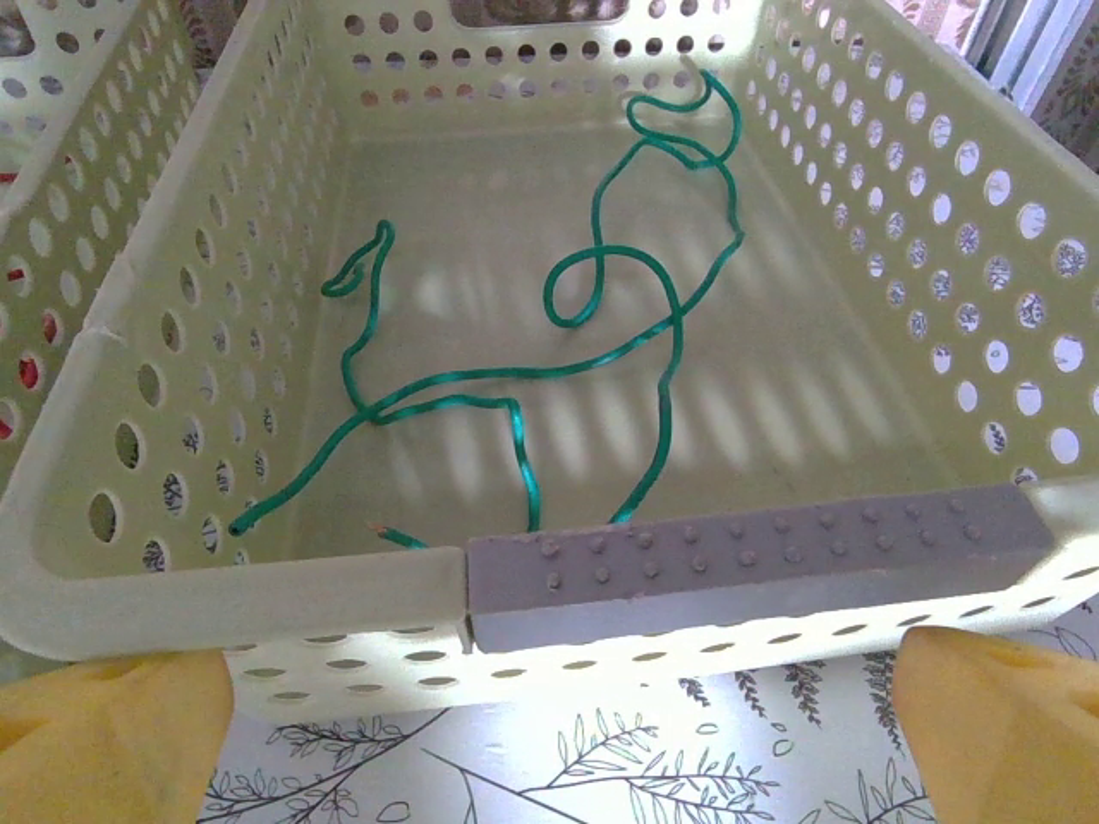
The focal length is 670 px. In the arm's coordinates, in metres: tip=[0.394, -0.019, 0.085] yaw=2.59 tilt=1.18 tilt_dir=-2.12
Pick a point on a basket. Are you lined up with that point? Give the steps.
Basket: pixel (898, 309)
Where the gripper would land if it went straight down: (563, 666)
Offset right in the image ≈ 0.111 m
Offset up in the image ≈ 0.131 m
Image right, in the arm's axes = (cos(yaw), sin(yaw)) = (cos(2.59), sin(2.59)) = (-0.852, 0.524)
Image up, in the arm's axes = (-sin(yaw), cos(yaw)) = (-0.524, -0.852)
Move = offset right * image right + offset up * image up = 0.111 * (-0.852, 0.524) + 0.131 * (-0.524, -0.852) = (-0.163, -0.053) m
New position = tip + move = (0.394, -0.019) + (-0.163, -0.053) = (0.231, -0.072) m
Length of the move = sqrt((-0.163)^2 + (-0.053)^2) = 0.171 m
Lined up (within 0.02 m)? 0.171 >= 0.02, so no
